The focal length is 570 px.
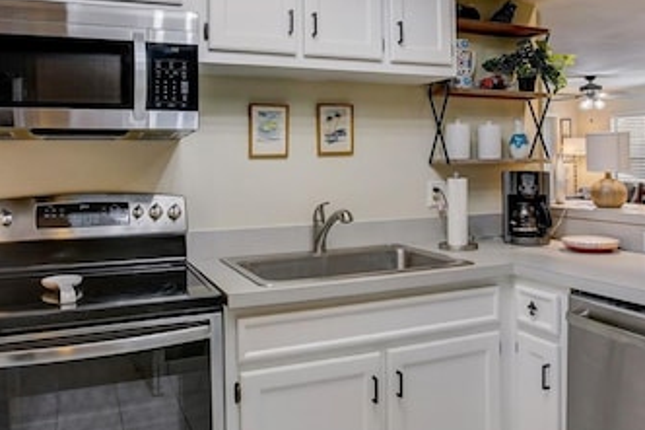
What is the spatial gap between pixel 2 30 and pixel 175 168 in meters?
0.81

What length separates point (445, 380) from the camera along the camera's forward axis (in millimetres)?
2133

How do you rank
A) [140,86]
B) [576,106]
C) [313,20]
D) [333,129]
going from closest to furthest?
[140,86]
[313,20]
[333,129]
[576,106]

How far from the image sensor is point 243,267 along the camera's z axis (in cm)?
218

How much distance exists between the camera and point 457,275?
2.11m

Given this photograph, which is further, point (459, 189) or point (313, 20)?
point (459, 189)

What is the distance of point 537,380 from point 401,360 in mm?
523

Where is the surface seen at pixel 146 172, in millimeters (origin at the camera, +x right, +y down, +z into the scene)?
(-693, -173, 2228)

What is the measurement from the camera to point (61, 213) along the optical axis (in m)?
2.06

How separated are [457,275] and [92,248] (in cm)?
133

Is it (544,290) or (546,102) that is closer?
(544,290)

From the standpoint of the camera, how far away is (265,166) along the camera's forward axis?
2426mm

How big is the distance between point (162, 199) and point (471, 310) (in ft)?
4.04

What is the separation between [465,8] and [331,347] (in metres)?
1.69

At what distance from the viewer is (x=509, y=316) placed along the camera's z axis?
224 cm

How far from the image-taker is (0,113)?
5.50ft

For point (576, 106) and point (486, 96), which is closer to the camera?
point (486, 96)

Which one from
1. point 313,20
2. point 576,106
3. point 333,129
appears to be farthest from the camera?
point 576,106

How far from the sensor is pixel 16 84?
170 centimetres

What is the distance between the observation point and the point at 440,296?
6.89ft

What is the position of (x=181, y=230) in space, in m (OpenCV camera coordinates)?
(-0.54, 0.05, 2.21)

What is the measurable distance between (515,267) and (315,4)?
4.12 ft

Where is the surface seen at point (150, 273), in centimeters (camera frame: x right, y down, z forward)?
(-62, 20, 208)
